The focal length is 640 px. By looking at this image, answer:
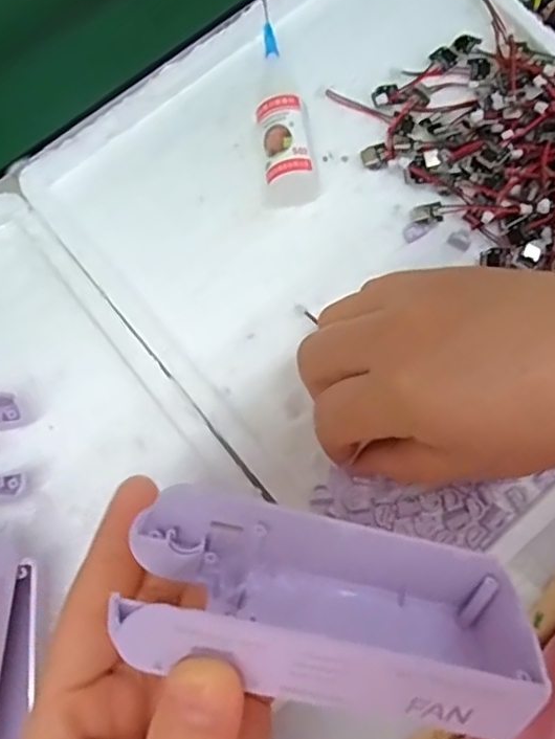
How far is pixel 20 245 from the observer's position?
0.968ft

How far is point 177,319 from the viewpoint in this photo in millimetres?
290

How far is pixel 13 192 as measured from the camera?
297 millimetres

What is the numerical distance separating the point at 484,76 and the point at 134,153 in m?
0.177

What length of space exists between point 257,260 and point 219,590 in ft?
0.540

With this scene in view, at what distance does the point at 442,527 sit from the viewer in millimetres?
273

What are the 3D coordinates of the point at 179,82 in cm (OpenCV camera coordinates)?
(-4.8, -14.2, 31.3)

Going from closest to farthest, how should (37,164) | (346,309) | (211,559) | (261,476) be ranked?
(211,559) → (346,309) → (261,476) → (37,164)

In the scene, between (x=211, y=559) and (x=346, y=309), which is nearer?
(x=211, y=559)

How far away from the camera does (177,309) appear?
0.292m

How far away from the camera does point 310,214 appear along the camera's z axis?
0.302 metres

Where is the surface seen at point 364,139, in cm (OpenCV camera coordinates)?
(4.3, -11.2, 30.9)

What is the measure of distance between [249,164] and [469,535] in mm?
198

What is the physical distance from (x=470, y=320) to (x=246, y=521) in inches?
3.74

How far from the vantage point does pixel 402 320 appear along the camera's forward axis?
0.715ft

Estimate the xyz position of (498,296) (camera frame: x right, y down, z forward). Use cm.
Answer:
(7.4, -2.4, 21.1)

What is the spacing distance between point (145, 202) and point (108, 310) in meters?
0.058

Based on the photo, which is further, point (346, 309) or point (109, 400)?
point (109, 400)

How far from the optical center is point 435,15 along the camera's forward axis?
321mm

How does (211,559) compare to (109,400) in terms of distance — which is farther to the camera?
(109,400)

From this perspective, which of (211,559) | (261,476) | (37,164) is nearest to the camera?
(211,559)

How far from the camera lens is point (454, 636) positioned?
0.196 m
